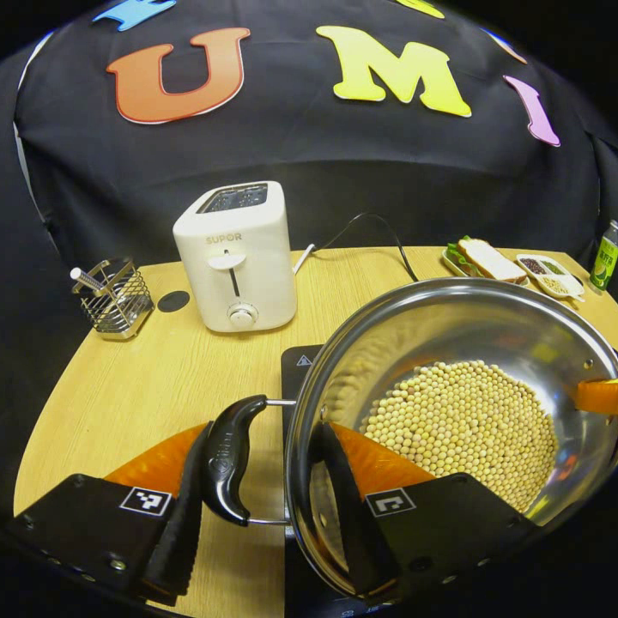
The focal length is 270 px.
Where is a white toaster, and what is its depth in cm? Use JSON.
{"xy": [232, 226], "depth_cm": 22.6}
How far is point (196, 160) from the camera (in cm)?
41.0
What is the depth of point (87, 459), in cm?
17.5
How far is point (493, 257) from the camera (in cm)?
34.7
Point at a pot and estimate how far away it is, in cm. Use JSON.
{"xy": [453, 318], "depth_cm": 17.7}
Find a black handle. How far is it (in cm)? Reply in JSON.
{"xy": [228, 436], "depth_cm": 11.4}
